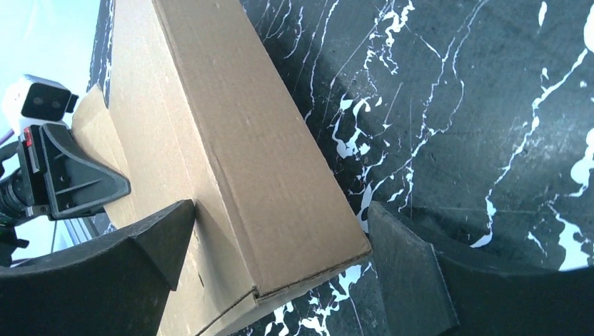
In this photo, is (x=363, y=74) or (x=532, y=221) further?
(x=363, y=74)

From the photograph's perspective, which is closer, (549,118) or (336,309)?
(549,118)

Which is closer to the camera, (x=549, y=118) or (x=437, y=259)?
(x=437, y=259)

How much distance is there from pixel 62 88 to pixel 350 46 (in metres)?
0.334

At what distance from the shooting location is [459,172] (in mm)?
163

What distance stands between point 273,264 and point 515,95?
13.8 centimetres

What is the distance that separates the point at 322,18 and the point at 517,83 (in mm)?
135

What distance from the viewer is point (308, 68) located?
23.1cm

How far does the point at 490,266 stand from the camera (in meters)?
0.069

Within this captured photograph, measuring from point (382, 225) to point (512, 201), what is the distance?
72 mm

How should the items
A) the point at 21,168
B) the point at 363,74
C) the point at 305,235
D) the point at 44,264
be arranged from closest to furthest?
the point at 44,264
the point at 305,235
the point at 363,74
the point at 21,168

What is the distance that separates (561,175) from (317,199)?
0.109 m

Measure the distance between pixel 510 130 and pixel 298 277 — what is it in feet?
0.404

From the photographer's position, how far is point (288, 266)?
0.409 feet

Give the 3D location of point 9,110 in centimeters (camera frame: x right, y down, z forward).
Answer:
(-30.5, -6.1, 32.5)

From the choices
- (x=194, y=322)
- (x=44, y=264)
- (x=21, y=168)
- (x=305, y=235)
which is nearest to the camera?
(x=44, y=264)

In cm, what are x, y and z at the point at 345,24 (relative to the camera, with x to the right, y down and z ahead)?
(3.3, -9.8, 21.2)

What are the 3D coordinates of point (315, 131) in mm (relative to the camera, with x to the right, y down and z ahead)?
(14, -26, 225)

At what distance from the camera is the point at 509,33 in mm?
151

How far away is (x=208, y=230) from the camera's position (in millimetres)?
146

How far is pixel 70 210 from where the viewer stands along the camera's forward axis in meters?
0.301

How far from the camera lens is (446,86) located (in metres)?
0.169

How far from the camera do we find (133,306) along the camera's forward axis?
0.093 m
